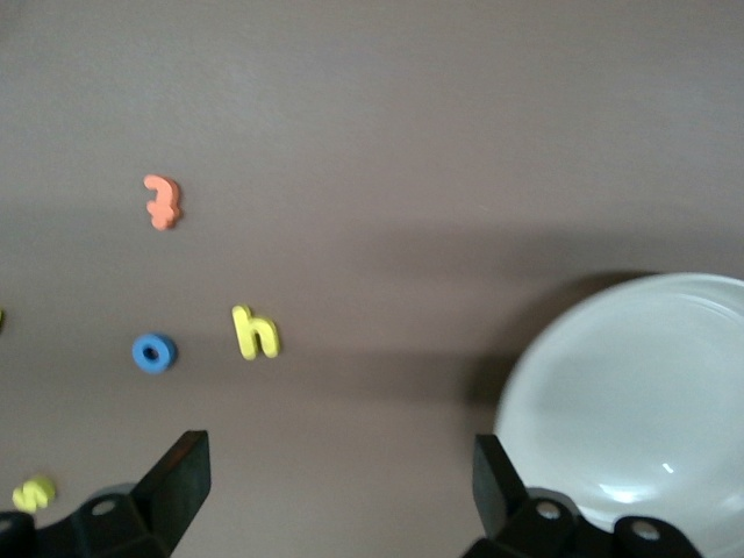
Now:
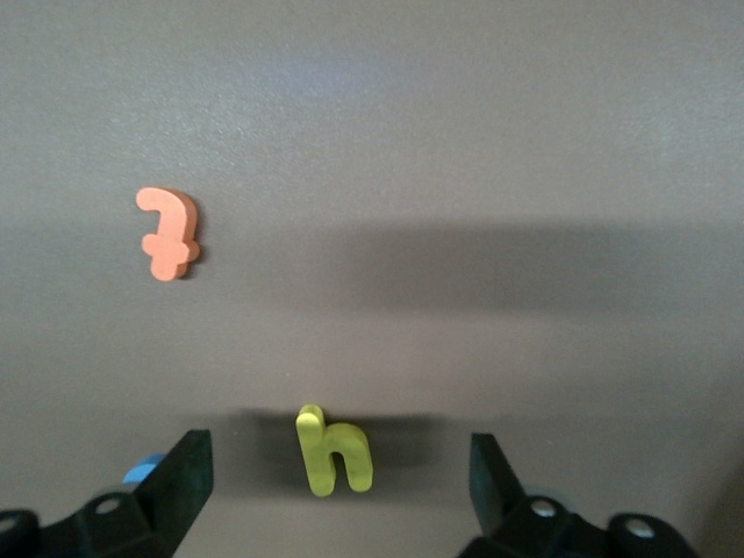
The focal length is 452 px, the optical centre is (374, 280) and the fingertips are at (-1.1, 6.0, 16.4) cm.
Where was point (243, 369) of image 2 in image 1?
[203, 283]
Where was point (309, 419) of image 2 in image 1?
[241, 312]
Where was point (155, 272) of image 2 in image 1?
[153, 223]
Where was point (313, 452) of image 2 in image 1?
[243, 332]
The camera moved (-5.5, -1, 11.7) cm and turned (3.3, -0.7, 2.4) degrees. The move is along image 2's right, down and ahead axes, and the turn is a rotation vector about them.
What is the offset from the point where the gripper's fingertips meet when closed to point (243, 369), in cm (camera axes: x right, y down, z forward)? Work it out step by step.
In image 1: (203, 283)
Lens distortion: small
Without the rotation = (203, 283) rotated by (-3.3, 0.7, -2.4) degrees = (210, 316)
Parallax in y = 316 - 369 = -53 px
Pixels from centre = 316 - 280 = 36 px
Depth = (focal length × move down - pixels from centre × move ahead) / parallax = (452 × (-1) - 36 × 11.7) / (-53) = (-452 - 421.2) / (-53) = -873.2 / (-53) = 16.5 cm
Right of the camera = (x - centre x) × depth / focal length = (243 - 374) × 16.5 / 452 = -4.8 cm
Down from the camera = (y - centre y) × depth / focal length = (369 - 280) × 16.5 / 452 = 3.2 cm
From the fingertips = (right, down, depth) - fingertips = (-4.8, 3.2, 16.5) - (-1.1, 6.0, 16.4) = (-3.7, -2.8, 0.1) cm
Would closing now pinch that exact spot? no
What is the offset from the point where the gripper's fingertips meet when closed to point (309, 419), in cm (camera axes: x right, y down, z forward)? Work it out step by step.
In image 1: (241, 312)
Lens distortion: small
Without the rotation = (241, 312) rotated by (-3.3, 0.7, -2.4) degrees = (248, 344)
Parallax in y = 344 - 419 = -75 px
Pixels from centre = 344 - 280 = 64 px
Depth = (focal length × move down - pixels from centre × move ahead) / parallax = (452 × (-1) - 64 × 11.7) / (-75) = (-452 - 748.8) / (-75) = -1200.8 / (-75) = 16.0 cm
Right of the camera = (x - centre x) × depth / focal length = (309 - 374) × 16.0 / 452 = -2.3 cm
Down from the camera = (y - centre y) × depth / focal length = (419 - 280) × 16.0 / 452 = 4.9 cm
From the fingertips = (right, down, depth) - fingertips = (-2.3, 4.9, 16.0) - (-1.1, 6.0, 16.4) = (-1.2, -1.1, -0.4) cm
Would closing now pinch that exact spot? maybe
